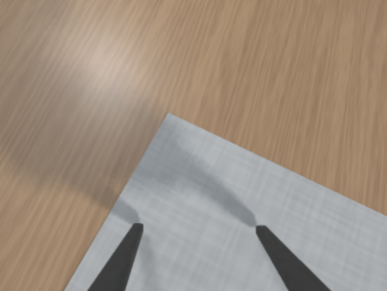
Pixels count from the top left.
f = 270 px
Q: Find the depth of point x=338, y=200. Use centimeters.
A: 14.6
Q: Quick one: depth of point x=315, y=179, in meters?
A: 0.150
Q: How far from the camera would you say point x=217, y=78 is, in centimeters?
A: 16.8
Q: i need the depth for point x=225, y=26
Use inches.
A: 7.2
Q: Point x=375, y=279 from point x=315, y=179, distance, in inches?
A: 2.2
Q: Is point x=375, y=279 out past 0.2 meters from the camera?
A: No
